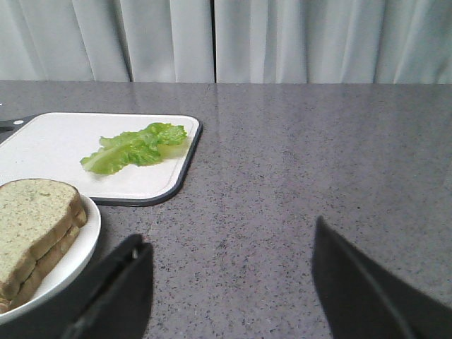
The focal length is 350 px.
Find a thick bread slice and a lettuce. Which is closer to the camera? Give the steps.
Thick bread slice: at (39, 208), depth ≈ 35.9 cm
Lettuce: at (131, 147), depth ≈ 49.8 cm
Comparison: 35.9 < 49.8
Answer: thick bread slice
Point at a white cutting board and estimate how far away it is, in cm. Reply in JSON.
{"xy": [47, 147], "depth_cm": 53.8}
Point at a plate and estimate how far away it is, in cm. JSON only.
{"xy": [78, 257], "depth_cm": 34.6}
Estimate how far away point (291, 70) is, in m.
0.74
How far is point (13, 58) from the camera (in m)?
0.80
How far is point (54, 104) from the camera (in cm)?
69.2
